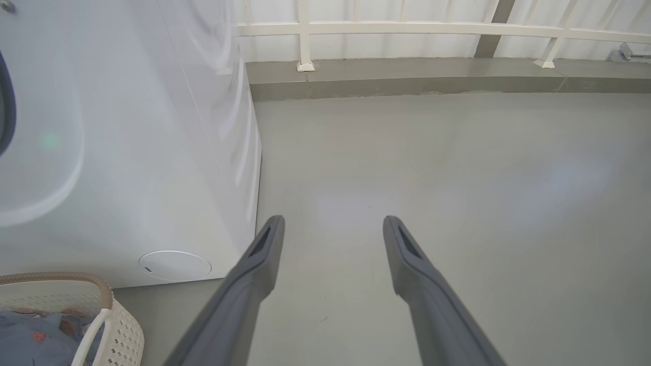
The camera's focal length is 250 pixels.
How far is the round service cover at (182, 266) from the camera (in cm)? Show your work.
Physical size: about 10.5 cm
Opposite edges: (139, 266), (211, 266)
Size in pixels = 211 - 139 = 72 px
Distance from the camera = focal length * physical size / size in pixels = 250 * 10.5 / 72 = 36.5 cm
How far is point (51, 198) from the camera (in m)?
0.277
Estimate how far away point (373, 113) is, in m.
0.900
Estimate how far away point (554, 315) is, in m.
0.406
